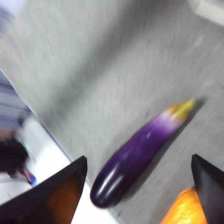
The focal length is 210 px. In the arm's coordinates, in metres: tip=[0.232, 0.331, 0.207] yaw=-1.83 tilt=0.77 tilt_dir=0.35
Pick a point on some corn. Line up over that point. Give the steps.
Corn: pixel (184, 210)
Spot straight below the gripper: (204, 163)
Offset right in the picture ≈ -0.016 m
Offset up in the picture ≈ -0.052 m
Picture right, in the arm's axes = (cos(yaw), sin(yaw)) = (cos(-1.83), sin(-1.83)) = (-0.256, -0.967)
Picture up, in the arm's axes = (-sin(yaw), cos(yaw)) = (0.967, -0.256)
Move = offset right × picture right + offset up × picture up = -0.016 × (-0.256, -0.967) + (-0.052) × (0.967, -0.256) = (-0.046, 0.029) m
Target = tip + move = (0.232, 0.331) + (-0.046, 0.029) = (0.186, 0.360) m
Length of the move = √((-0.046)² + 0.029²) = 0.054 m
Lined up before the move (within 0.02 m)? 0.054 ≥ 0.02, so no
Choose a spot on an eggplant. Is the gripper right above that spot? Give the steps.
Eggplant: pixel (135, 151)
Spot straight below the gripper: (204, 163)
Offset right in the picture ≈ -0.087 m
Offset up in the picture ≈ 0.014 m
Picture right, in the arm's axes = (cos(yaw), sin(yaw)) = (cos(-1.83), sin(-1.83)) = (-0.256, -0.967)
Picture up, in the arm's axes = (-sin(yaw), cos(yaw)) = (0.967, -0.256)
Move = offset right × picture right + offset up × picture up = -0.087 × (-0.256, -0.967) + 0.014 × (0.967, -0.256) = (0.036, 0.081) m
Target = tip + move = (0.232, 0.331) + (0.036, 0.081) = (0.268, 0.412) m
Length of the move = √(0.036² + 0.081²) = 0.089 m
Lined up (within 0.02 m)? 0.089 ≥ 0.02, so no
